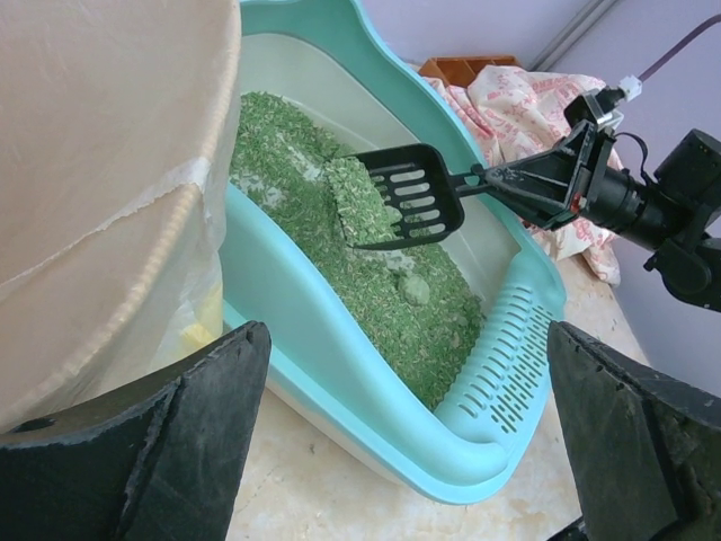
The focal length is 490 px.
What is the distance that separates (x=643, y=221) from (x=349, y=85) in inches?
13.77

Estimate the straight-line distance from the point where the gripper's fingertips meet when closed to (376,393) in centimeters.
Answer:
20.8

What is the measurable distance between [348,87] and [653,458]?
544 mm

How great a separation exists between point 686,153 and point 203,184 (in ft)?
1.43

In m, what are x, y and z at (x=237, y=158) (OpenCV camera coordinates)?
(-0.130, -0.120, 0.534)

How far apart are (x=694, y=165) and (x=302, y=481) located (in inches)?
17.42

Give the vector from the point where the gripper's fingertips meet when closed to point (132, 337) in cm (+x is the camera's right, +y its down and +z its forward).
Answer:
(-7.6, -0.1, -1.0)

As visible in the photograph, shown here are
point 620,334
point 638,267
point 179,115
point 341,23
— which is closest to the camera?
point 179,115

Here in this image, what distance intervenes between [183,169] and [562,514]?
0.56m

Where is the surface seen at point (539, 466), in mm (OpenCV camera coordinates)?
(205, 224, 538)

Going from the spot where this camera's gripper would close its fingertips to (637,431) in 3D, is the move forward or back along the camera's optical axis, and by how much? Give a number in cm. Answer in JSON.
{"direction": "back", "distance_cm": 6.3}

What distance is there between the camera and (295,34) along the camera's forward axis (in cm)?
52.8

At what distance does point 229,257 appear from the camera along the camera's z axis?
33.0 centimetres

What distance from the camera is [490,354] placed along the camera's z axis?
1.484ft

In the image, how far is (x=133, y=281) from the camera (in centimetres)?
12.6

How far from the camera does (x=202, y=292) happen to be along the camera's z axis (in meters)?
0.27

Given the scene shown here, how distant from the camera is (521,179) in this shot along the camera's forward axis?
0.45 metres

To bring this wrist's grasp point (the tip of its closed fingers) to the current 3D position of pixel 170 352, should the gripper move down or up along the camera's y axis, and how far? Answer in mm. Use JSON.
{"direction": "down", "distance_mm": 23}

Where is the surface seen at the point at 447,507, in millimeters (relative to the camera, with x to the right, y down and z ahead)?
(85, 229, 463)

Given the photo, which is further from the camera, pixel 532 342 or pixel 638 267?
pixel 638 267

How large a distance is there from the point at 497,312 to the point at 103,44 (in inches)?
15.77

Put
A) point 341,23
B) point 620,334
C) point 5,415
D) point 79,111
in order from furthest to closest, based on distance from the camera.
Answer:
1. point 620,334
2. point 341,23
3. point 79,111
4. point 5,415

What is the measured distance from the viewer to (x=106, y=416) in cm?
8.2

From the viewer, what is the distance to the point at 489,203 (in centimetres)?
54.7

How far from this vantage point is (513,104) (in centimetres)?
69.6

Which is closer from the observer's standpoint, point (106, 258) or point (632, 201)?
point (106, 258)

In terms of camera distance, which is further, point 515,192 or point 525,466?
point 525,466
